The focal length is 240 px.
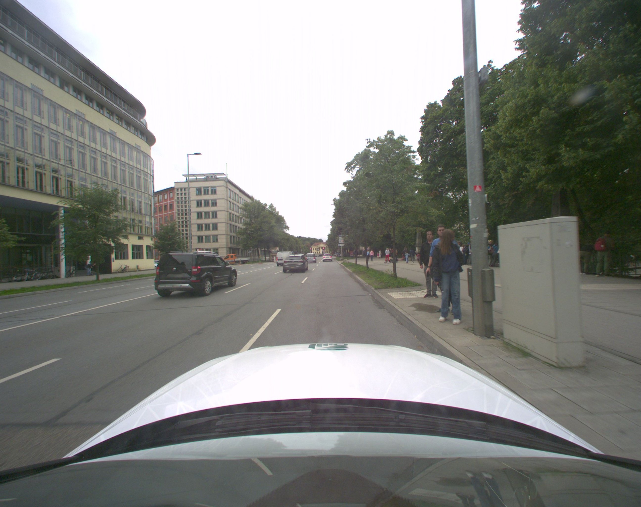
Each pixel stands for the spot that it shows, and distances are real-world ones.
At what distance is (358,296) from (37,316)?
9.03m

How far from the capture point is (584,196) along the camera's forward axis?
1493 cm

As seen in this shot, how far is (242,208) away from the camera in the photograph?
61.6 metres

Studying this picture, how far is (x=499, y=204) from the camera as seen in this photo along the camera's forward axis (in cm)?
1571

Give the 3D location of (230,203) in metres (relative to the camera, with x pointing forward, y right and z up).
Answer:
(64.24, -25.24, 12.74)

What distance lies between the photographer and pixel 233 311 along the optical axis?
6.50 m

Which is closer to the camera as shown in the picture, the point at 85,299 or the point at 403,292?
the point at 403,292

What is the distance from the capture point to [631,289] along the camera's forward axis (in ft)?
21.6

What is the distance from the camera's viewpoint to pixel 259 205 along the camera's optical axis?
204 feet

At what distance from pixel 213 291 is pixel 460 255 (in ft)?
29.8

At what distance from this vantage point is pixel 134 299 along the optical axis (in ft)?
27.5

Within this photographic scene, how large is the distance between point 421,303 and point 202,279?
742 cm

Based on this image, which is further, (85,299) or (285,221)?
(285,221)

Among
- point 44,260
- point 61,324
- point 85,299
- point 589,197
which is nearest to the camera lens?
point 61,324

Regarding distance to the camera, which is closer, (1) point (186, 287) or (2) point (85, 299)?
(1) point (186, 287)

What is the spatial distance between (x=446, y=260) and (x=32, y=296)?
724 inches

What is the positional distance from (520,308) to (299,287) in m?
8.31

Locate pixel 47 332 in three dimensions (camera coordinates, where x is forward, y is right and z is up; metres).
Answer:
(4.91, -5.67, -1.63)

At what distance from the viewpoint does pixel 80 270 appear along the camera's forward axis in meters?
27.0

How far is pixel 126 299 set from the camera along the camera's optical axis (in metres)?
8.32

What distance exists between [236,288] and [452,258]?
8903mm

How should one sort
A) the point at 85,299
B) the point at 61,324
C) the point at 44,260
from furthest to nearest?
the point at 44,260, the point at 85,299, the point at 61,324

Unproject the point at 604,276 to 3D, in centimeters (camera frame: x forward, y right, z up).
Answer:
(908, 1056, -92)
